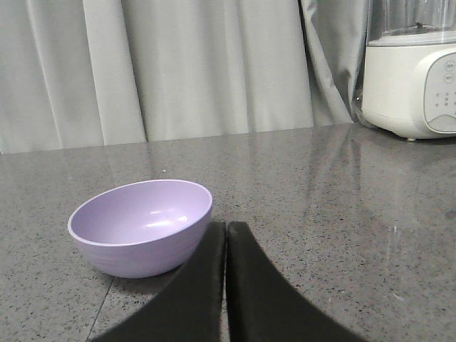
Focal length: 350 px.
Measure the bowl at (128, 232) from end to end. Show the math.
Real size ≈ 11.4 cm
Edges: (75, 243), (210, 216)
Size in the image = sqrt((210 - 75)^2 + (243 - 216)^2) = 138 px
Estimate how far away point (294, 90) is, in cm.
77.8
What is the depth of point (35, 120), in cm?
79.2
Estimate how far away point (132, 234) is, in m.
0.378
